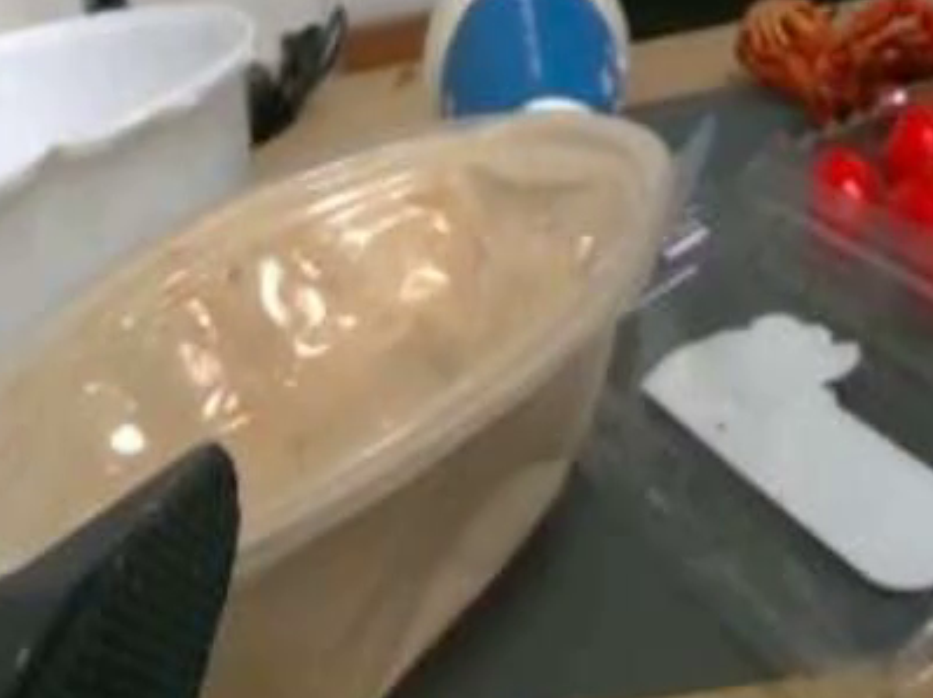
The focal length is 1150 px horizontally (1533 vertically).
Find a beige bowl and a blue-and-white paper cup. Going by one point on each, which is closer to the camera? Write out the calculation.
Beige bowl: at (385, 326), depth ≈ 33.7 cm
Blue-and-white paper cup: at (526, 29), depth ≈ 44.5 cm
Compare the depths: 33.7 < 44.5
Answer: beige bowl
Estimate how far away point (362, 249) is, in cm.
34.1
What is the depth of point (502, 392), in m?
0.219
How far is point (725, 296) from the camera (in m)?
0.389
